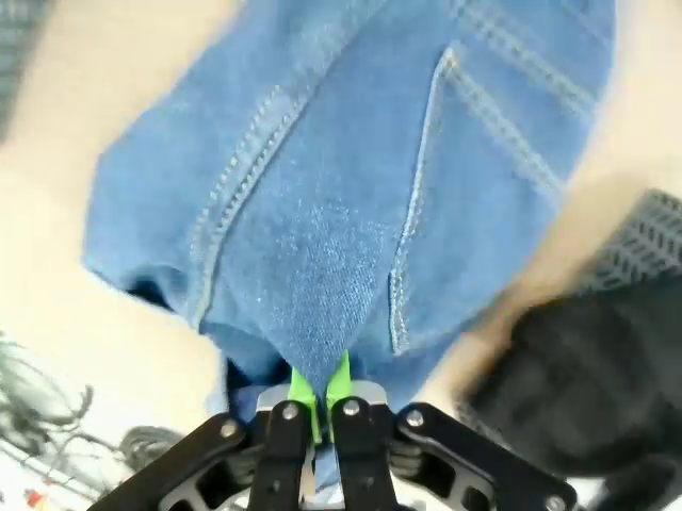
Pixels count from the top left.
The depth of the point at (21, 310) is 27.8 centimetres.
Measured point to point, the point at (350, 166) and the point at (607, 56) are 15.7 centimetres apart.
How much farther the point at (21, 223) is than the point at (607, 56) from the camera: 8.8 centimetres.
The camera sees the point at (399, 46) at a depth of 16.7 centimetres.
